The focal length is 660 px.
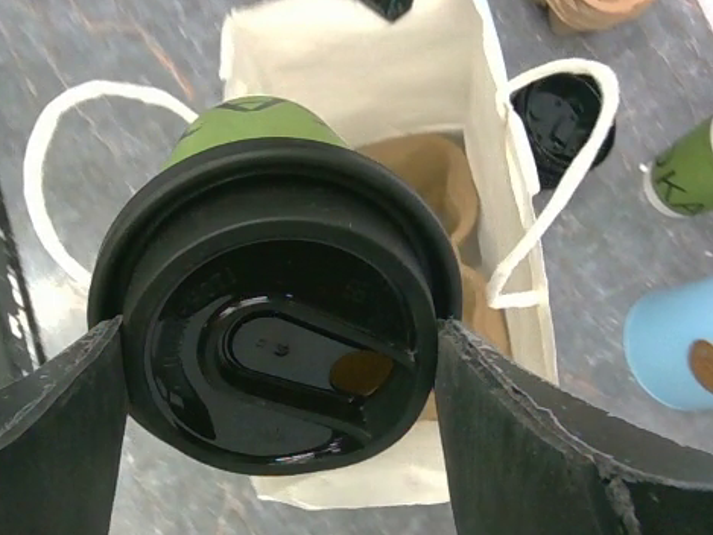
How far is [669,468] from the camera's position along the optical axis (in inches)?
2.77

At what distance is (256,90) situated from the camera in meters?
0.310

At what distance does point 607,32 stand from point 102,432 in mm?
681

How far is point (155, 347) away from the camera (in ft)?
0.452

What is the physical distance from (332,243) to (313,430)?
0.049m

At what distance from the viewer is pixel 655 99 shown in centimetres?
66.6

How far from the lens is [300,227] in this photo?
0.129m

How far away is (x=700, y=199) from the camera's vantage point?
0.587 meters

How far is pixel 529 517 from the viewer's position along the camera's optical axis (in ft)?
0.291

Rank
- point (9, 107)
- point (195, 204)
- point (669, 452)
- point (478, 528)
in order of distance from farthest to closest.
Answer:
point (9, 107) → point (195, 204) → point (478, 528) → point (669, 452)

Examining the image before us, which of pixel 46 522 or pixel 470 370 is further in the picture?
pixel 470 370

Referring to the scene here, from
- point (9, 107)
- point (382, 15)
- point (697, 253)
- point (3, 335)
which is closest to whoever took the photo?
point (382, 15)

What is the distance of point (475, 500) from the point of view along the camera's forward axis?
0.114 meters

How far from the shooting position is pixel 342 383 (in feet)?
0.502

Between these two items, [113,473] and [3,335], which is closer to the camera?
[113,473]

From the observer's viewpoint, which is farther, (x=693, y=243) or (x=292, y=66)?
(x=693, y=243)

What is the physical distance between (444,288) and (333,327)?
1.13 inches

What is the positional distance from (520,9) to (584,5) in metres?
0.082

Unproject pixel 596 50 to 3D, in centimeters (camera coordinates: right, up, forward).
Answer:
(23.1, 21.1, 66.2)

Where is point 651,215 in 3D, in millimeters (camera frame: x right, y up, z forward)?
(268, 48, 632)

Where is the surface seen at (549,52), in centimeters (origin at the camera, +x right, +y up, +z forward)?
(18.2, 20.6, 64.6)

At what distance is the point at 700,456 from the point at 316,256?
0.078m

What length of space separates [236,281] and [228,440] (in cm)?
4.2
